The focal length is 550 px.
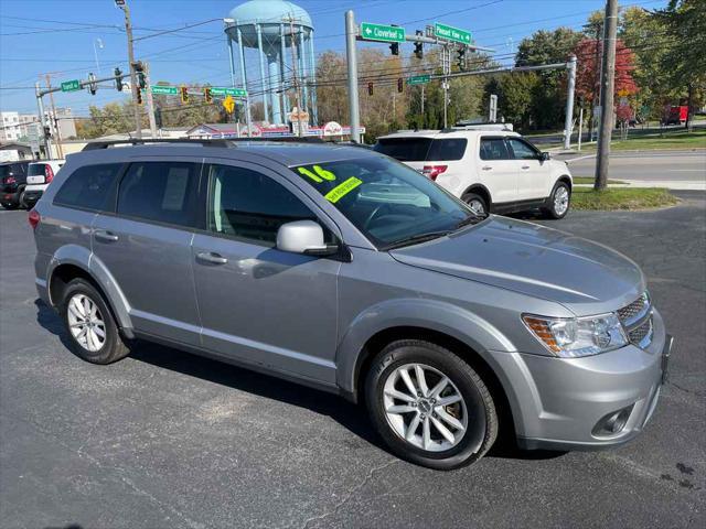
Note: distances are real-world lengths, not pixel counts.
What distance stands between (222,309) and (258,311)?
1.06 ft

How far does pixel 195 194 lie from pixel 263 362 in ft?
4.08

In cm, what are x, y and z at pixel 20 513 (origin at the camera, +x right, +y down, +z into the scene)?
(-167, 125, 277)

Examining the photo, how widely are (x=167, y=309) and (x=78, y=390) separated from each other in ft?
3.28

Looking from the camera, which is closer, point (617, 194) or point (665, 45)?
point (617, 194)

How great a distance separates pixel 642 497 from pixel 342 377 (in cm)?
165

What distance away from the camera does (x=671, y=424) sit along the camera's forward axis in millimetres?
3416

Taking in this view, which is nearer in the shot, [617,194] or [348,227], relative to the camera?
[348,227]

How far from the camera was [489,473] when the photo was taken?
117 inches

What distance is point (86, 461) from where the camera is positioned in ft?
10.6

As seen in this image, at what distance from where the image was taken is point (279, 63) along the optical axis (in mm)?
58250

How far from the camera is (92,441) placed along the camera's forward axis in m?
3.44

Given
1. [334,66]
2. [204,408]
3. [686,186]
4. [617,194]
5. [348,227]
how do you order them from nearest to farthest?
[348,227] → [204,408] → [617,194] → [686,186] → [334,66]

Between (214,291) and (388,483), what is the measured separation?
1.63 metres

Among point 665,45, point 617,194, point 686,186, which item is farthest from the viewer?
point 665,45

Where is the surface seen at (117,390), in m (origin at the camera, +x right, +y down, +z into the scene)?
(-1.78, 0.96, 4.17)

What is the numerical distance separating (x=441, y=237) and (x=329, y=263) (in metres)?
0.74

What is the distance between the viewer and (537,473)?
298cm

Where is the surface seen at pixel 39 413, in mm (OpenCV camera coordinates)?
(-2181, 1039, 3834)

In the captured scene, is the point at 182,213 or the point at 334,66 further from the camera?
the point at 334,66

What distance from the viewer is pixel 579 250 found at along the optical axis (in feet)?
11.1

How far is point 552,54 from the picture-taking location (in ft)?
224

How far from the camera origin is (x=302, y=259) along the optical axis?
324 cm
